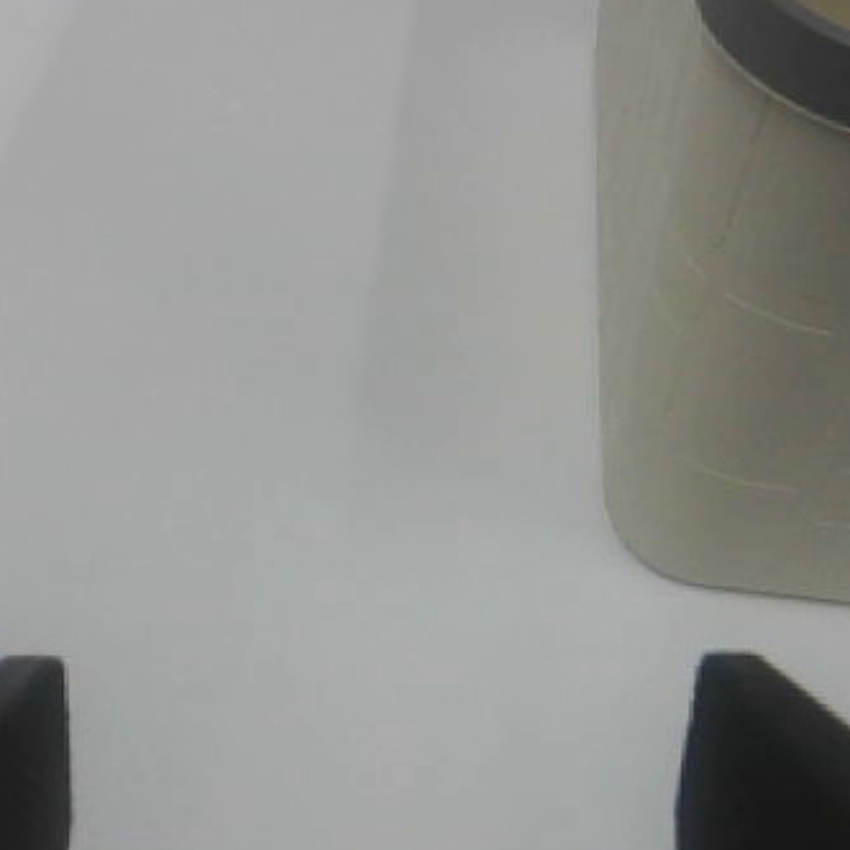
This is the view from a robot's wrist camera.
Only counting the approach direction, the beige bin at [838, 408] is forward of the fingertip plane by 21 cm.
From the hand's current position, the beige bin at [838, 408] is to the right.
